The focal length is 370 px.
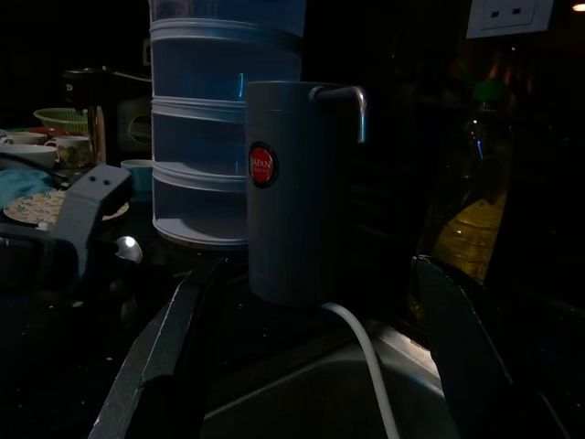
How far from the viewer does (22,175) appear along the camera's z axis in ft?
2.327

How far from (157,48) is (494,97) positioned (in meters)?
0.424

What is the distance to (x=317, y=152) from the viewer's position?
0.362 m

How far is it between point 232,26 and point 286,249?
0.299 m

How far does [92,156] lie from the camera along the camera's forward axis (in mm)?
828

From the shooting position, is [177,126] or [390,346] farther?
[177,126]

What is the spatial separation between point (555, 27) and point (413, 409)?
0.384m

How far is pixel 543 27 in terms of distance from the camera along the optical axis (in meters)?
0.340

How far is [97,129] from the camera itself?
0.778 m

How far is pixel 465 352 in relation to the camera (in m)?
0.079

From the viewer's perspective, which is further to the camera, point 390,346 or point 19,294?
point 390,346

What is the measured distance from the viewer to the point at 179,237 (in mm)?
542

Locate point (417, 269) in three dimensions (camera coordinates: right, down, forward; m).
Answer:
(0.035, 0.016, 0.104)

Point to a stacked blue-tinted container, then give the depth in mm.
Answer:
[224,120], 505 mm

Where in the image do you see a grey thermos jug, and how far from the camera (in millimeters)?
[292, 192], 375 millimeters

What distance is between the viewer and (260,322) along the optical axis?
385 millimetres

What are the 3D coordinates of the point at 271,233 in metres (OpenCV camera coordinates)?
(-0.023, 0.025, 0.397)

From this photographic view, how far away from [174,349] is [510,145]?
1.194ft

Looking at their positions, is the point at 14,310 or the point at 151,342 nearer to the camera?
the point at 151,342
